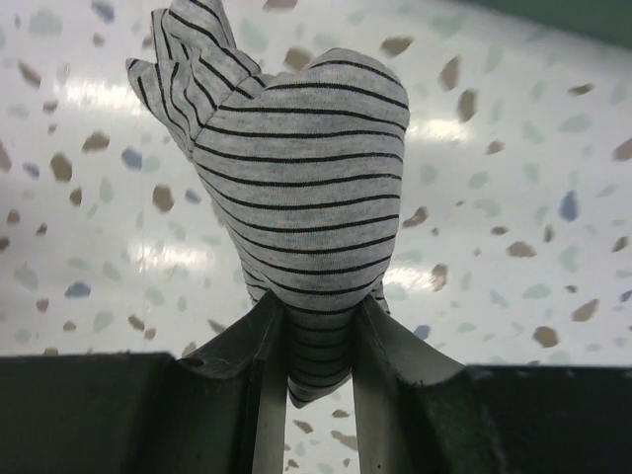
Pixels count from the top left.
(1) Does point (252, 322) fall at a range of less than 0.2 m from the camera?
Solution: Yep
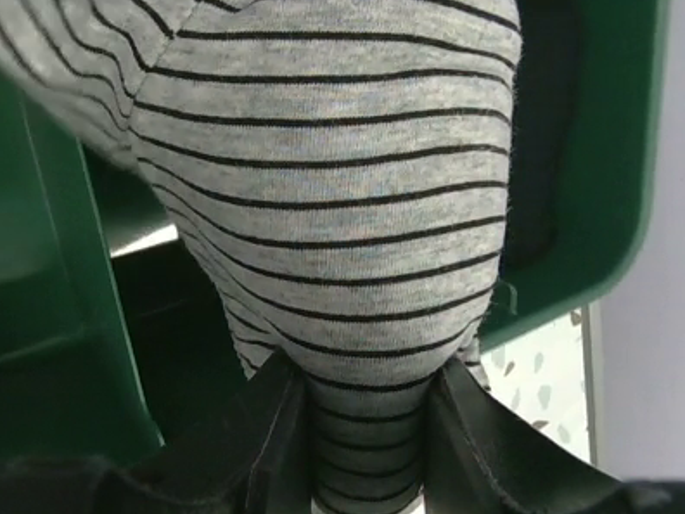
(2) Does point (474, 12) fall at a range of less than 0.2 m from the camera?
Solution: Yep
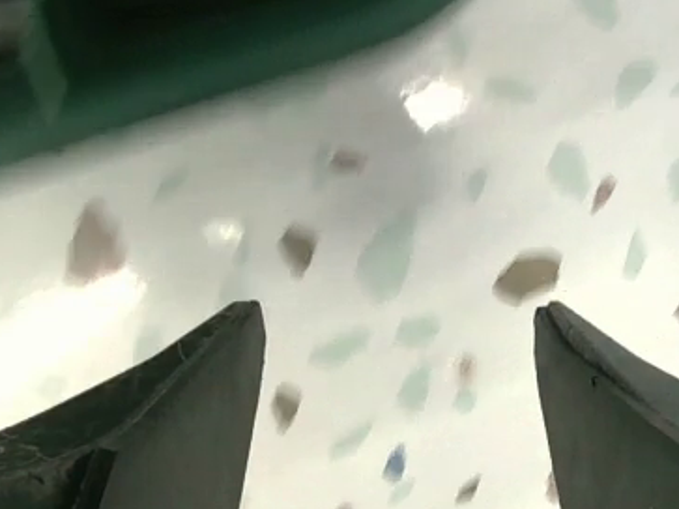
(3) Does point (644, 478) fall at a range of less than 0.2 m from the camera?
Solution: Yep
